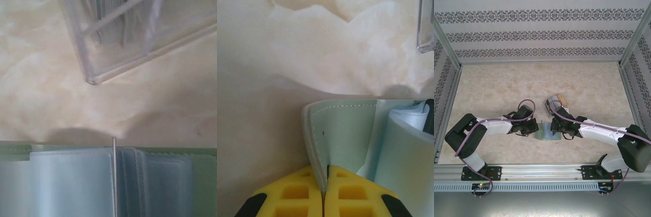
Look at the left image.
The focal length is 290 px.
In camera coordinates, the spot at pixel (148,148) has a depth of 5.4 inches.
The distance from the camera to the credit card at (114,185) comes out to 5.2 inches.
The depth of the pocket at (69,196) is 5.6 inches.
